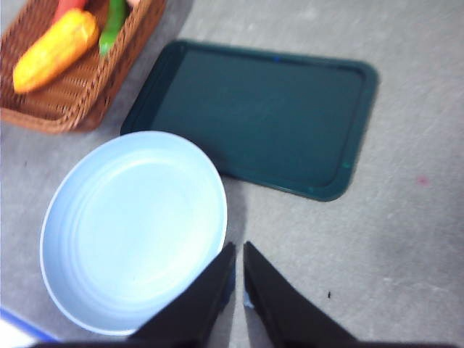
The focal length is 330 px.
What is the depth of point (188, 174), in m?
0.356
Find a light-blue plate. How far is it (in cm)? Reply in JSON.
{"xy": [131, 228], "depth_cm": 34.6}
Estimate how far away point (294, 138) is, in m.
0.339
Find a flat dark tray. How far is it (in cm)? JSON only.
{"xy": [261, 117], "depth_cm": 35.9}
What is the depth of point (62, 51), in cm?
41.9
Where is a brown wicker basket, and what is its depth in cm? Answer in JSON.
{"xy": [43, 109], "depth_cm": 43.4}
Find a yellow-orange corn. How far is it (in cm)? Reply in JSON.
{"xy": [55, 49], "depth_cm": 41.4}
